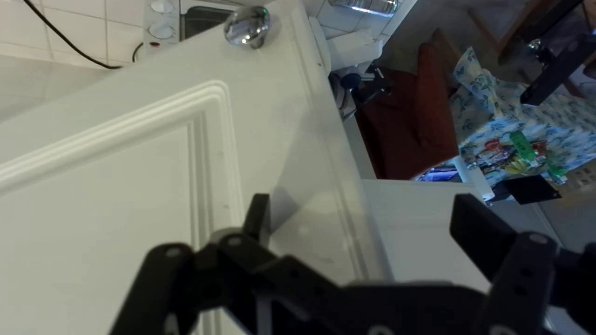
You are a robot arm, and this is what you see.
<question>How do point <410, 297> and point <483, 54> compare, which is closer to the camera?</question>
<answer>Going with point <410, 297>.</answer>
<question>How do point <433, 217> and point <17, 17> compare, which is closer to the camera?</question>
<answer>Going with point <433, 217>.</answer>
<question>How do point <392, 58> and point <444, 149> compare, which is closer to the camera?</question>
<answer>Going with point <444, 149>.</answer>
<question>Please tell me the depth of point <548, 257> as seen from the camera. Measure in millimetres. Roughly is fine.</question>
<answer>105 millimeters or so.</answer>
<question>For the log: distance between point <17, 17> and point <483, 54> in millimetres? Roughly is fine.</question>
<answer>2063 millimeters</answer>
